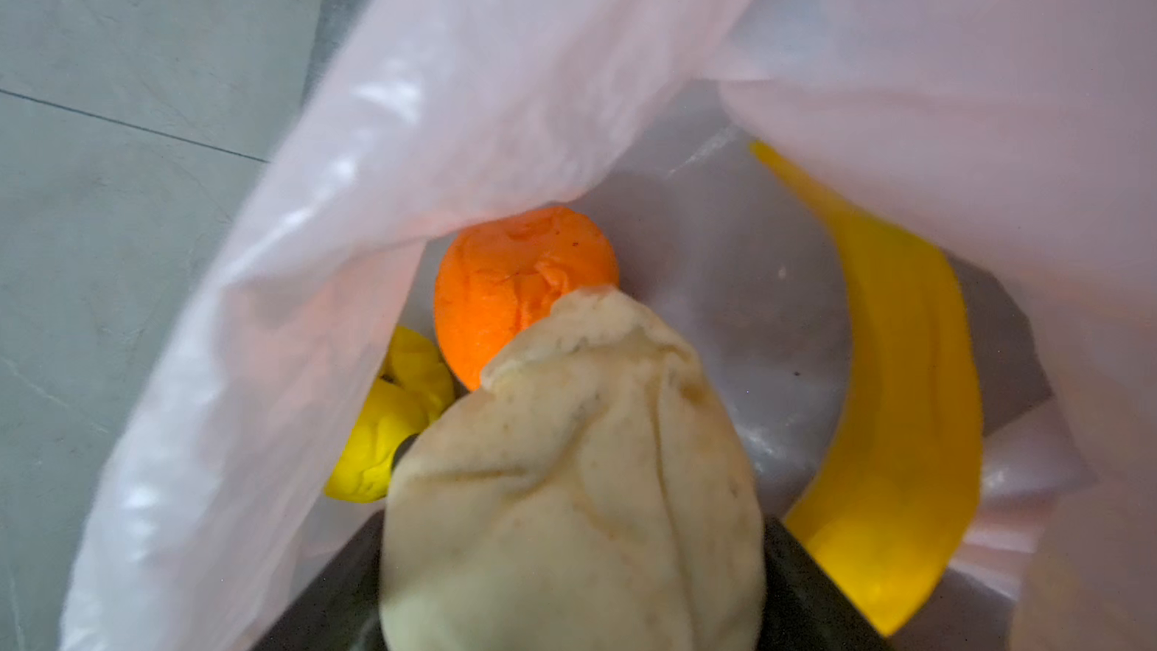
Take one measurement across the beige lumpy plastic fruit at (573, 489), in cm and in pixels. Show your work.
True size ≈ 5.7 cm
Opposite edges: (388, 489), (754, 489)
Size in pixels = 754 - 388 = 366 px
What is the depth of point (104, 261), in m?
0.362
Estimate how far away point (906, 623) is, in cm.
13.3
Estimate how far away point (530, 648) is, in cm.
6.5
